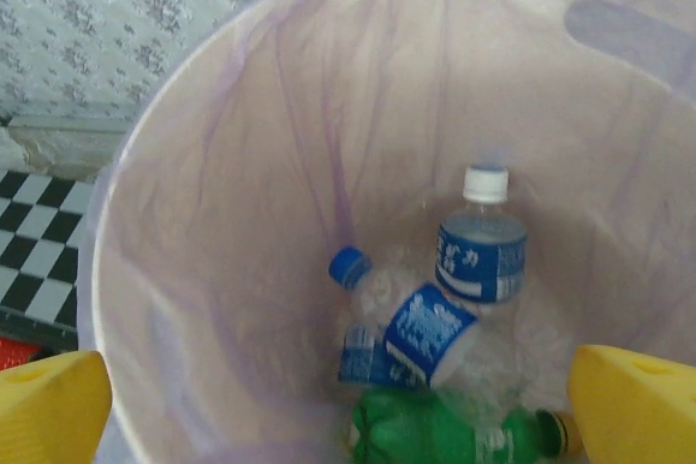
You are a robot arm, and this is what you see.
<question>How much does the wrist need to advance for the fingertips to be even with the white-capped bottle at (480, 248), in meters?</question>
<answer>Close to 0.204 meters.</answer>
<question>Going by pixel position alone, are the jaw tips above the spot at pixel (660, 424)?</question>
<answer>Yes.</answer>
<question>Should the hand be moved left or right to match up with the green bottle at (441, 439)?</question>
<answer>Right for the green bottle at (441, 439).</answer>
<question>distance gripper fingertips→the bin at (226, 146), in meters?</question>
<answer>I estimate 0.172 meters.</answer>
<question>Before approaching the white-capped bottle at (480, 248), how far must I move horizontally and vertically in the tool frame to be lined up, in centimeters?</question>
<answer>You'd move 9.9 centimeters right and 9.8 centimeters down.</answer>
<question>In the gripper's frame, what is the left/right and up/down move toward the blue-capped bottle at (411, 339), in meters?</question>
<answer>The gripper should go 0.049 meters right and 0.141 meters down.</answer>
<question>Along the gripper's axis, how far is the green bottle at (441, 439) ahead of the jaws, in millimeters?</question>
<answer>Looks like 130 millimeters.</answer>
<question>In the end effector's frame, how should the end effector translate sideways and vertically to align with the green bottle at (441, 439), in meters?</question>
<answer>The in-plane displacement from the gripper axis to the green bottle at (441, 439) amounts to 0.067 meters right and 0.192 meters down.</answer>
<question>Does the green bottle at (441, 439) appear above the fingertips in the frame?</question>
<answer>No.</answer>
